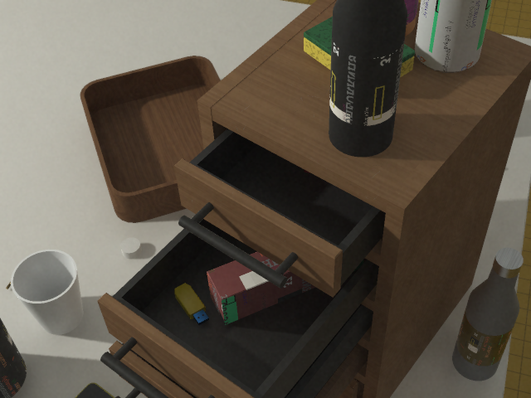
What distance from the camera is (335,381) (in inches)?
34.21

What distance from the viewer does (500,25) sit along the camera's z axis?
275.1cm

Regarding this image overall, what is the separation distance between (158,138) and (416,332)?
0.59 m

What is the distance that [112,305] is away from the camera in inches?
29.12

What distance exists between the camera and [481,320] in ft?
3.03

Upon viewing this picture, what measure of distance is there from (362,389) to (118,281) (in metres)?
0.39

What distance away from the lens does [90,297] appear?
113.4 centimetres

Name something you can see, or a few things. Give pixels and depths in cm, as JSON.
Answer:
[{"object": "plug", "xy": [191, 303], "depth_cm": 79.5}, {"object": "bin", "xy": [148, 132], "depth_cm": 134.8}]

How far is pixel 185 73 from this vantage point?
4.590ft

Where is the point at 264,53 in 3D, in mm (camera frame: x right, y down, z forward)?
(-1, -152, 816)

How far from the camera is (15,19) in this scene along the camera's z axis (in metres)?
1.58

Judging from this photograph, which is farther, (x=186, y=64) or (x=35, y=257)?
(x=186, y=64)

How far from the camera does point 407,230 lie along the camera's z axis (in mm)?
711

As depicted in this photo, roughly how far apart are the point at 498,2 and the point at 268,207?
7.891ft

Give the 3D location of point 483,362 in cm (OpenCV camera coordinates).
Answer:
(27.5, 20.7, 98.8)

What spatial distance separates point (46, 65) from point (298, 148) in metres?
0.90

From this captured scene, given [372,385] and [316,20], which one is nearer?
[316,20]

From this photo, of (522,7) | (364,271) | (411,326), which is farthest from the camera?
(522,7)
